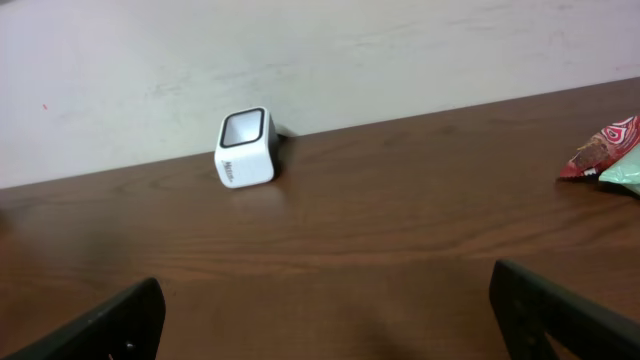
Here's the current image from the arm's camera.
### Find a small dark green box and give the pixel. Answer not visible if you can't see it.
not visible

### How much larger is the depth of the pale wall at (x=320, y=60) than that of the spot at (x=356, y=202) (millimetres)? No need to be exact. Answer not visible if you can't see it.
128 millimeters

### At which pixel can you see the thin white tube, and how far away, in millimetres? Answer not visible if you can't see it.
not visible

